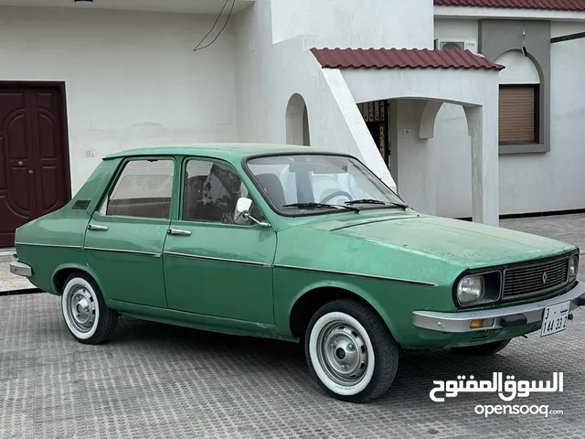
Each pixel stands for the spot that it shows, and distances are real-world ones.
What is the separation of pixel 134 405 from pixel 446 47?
12.4m

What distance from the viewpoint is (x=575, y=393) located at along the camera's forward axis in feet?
16.4

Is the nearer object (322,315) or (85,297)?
(322,315)

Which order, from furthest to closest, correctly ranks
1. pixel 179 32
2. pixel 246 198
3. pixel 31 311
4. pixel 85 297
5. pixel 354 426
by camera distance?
1. pixel 179 32
2. pixel 31 311
3. pixel 85 297
4. pixel 246 198
5. pixel 354 426

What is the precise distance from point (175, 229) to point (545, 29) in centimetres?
1309

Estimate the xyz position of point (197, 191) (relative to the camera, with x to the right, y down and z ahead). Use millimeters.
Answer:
(-721, -213, 5895)

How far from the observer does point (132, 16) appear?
13.4 meters

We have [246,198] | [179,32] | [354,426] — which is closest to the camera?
[354,426]

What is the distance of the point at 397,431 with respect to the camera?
4.37 meters

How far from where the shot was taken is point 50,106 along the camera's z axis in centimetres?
1314

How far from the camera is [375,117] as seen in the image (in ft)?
49.6

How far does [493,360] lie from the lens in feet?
19.0

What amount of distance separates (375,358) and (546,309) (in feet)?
3.56

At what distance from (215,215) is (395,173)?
9.77 meters

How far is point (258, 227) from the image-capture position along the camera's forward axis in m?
5.37

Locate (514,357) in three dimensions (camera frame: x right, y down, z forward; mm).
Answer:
(1692, 1050, 5902)

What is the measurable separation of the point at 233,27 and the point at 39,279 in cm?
833

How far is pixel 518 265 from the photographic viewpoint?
4.70 metres

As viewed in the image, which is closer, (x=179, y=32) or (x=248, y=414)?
(x=248, y=414)

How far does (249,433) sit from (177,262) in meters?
1.75

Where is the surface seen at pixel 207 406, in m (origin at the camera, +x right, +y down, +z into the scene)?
(-0.54, 1.18, 4.90)

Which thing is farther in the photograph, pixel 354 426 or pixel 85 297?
pixel 85 297

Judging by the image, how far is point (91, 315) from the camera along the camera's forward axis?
660cm
